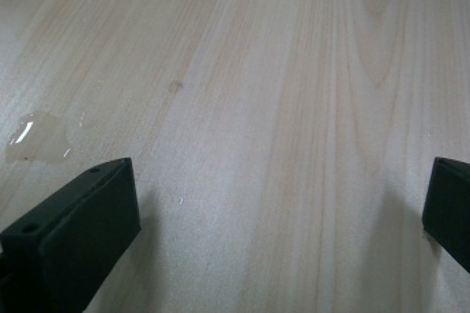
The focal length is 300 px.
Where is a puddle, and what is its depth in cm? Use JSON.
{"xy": [38, 143], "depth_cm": 10.9}
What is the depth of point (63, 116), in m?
0.114
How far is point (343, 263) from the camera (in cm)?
9.1
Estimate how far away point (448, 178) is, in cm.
7.3
